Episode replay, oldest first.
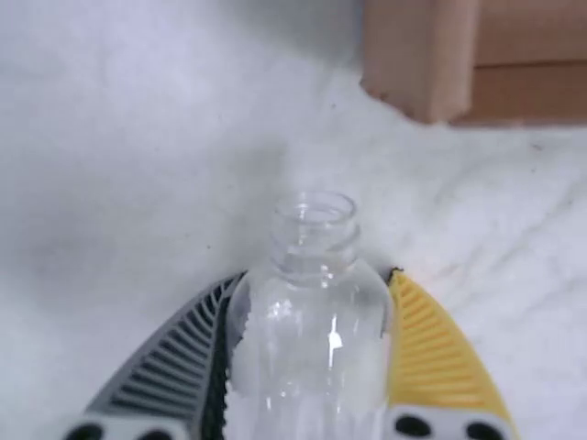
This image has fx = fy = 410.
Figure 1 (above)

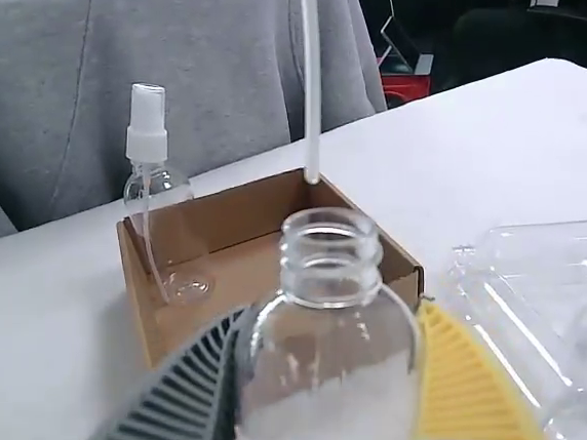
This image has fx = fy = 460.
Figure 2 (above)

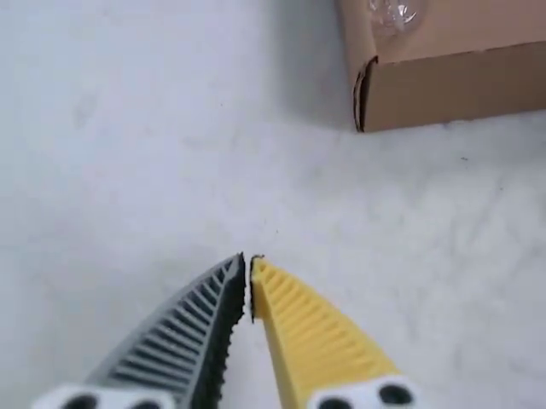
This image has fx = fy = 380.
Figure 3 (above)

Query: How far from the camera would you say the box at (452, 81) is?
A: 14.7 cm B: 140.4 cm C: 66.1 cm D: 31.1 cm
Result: A
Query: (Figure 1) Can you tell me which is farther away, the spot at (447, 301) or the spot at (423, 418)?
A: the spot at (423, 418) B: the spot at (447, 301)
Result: B
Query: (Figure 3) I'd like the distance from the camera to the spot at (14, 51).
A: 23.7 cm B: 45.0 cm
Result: A
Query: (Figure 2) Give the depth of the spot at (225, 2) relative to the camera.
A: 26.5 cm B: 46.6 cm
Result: B
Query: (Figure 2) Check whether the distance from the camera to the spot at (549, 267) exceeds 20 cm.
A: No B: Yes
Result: B
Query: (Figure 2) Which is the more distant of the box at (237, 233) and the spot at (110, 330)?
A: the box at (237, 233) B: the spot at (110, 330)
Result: A
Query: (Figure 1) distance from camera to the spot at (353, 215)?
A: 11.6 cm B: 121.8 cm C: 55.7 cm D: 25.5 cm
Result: A
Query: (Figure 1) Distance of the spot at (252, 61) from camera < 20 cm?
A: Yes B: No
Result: A
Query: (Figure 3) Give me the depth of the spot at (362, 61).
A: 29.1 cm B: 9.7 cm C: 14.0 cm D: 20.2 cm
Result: C
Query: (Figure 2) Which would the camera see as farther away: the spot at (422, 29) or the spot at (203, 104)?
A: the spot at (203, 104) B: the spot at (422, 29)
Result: B
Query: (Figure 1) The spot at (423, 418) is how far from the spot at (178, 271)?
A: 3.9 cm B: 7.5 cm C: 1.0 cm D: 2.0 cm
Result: B
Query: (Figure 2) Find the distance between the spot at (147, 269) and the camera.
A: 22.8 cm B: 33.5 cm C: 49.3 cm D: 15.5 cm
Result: B
